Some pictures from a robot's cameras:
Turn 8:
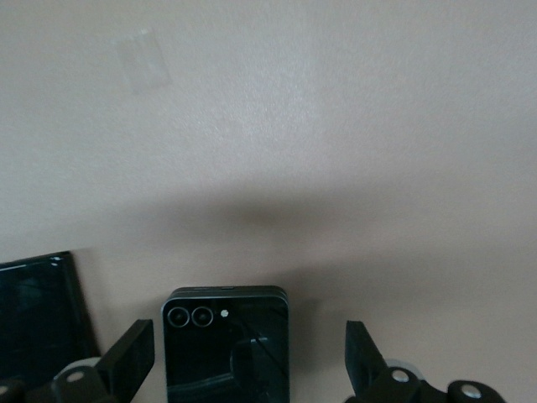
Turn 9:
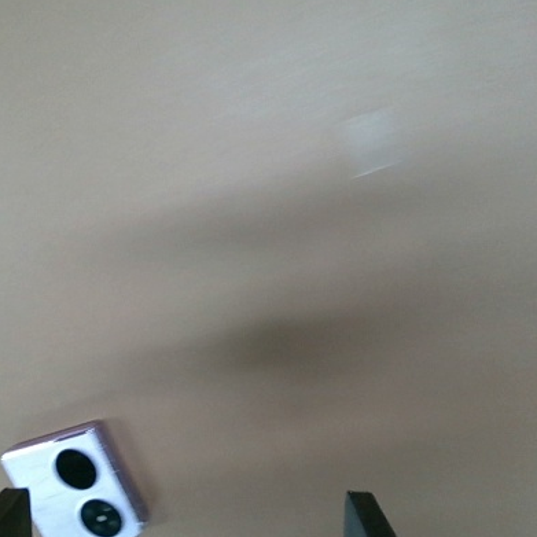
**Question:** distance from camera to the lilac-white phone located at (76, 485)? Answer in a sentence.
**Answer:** It's about 0.355 meters away.

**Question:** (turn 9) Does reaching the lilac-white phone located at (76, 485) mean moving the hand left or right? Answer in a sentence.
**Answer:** I'm going with left.

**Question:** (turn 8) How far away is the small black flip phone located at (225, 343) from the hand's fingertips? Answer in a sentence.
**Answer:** It's 0.022 meters.

